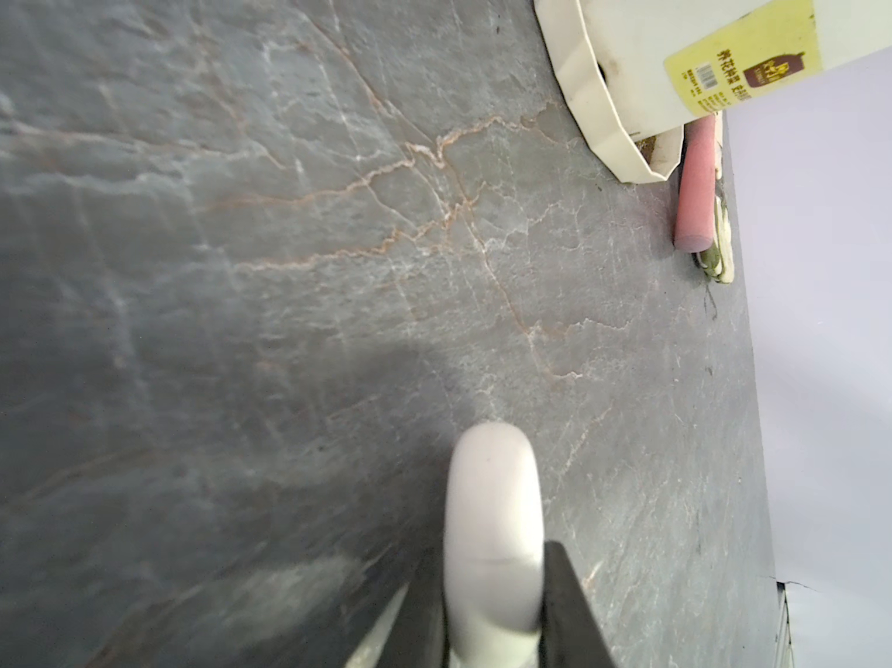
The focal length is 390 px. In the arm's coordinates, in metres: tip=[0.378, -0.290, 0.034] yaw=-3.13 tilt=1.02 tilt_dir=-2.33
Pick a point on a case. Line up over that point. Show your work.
Case: at (493, 533)
Spot straight below the gripper: (431, 553)
Gap right in the image ≈ -0.014 m, ignoring height (the point only appears right of the landing spot because of the viewpoint)
Gap up in the image ≈ 0.012 m
Image right, in the arm's axes = (cos(yaw), sin(yaw)) = (cos(-3.13), sin(-3.13)) = (-1.000, -0.012)
Image up, in the arm's axes = (-sin(yaw), cos(yaw)) = (0.012, -1.000)
Move = gap right · image right + gap up · image up = -0.014 · (-1.000, -0.012) + 0.012 · (0.012, -1.000) = (0.014, -0.012) m
Target = tip + move = (0.378, -0.290) + (0.014, -0.012) = (0.392, -0.302) m
Length of the move = √(0.014² + (-0.012)²) = 0.018 m
Lined up before the move (within 0.02 m)? 0.018 < 0.02, so yes
